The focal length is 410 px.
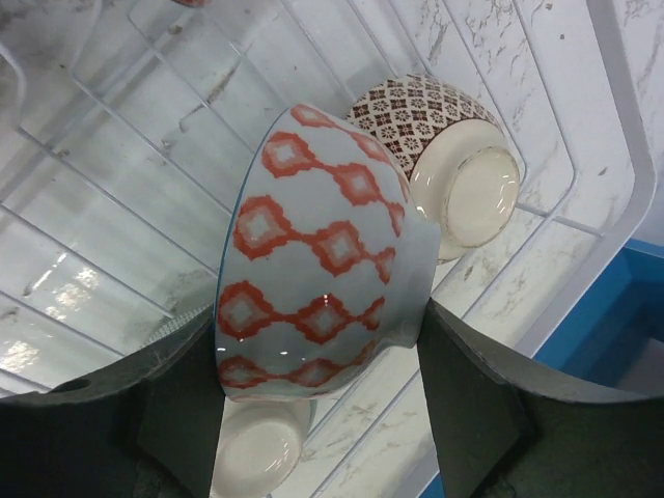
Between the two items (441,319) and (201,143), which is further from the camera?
(201,143)

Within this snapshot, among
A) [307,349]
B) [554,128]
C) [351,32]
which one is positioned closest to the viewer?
[307,349]

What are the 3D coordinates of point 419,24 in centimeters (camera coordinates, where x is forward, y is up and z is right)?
(24.6, 13.8, 5.5)

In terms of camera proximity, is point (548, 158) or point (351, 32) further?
point (548, 158)

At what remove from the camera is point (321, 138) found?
0.122m

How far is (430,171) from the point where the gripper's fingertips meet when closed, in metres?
0.088

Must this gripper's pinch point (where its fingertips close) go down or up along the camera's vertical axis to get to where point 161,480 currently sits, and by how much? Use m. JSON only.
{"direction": "down", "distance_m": 0.026}

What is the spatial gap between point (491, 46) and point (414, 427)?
1.052 feet

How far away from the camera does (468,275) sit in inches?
13.33

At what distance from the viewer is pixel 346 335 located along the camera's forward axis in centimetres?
11.7

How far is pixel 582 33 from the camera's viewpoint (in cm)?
30.9

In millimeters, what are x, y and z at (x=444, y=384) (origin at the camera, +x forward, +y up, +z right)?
(108, -36, 31)

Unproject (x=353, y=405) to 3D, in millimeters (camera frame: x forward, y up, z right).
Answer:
(327, -125, 19)

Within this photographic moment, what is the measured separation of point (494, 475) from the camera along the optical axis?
7.7cm

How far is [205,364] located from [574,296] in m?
0.190

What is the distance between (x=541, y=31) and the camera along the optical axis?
0.291m

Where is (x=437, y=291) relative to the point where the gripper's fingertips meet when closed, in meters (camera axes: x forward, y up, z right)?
(0.179, -0.012, 0.088)

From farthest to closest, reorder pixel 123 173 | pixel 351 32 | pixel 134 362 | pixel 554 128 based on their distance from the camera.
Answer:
1. pixel 554 128
2. pixel 351 32
3. pixel 123 173
4. pixel 134 362

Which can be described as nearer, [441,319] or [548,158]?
[441,319]

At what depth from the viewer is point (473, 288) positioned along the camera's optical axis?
0.347 m

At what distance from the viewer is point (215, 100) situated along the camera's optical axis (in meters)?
0.208

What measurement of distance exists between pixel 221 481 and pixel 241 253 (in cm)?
13.5

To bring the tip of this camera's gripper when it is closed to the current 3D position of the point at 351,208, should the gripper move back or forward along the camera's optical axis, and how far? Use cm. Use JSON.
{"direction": "back", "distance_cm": 3.5}

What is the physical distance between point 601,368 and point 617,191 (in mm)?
221

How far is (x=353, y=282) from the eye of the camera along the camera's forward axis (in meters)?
0.113

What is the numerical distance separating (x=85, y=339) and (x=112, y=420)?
0.607 ft

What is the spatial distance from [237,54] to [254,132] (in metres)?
0.039
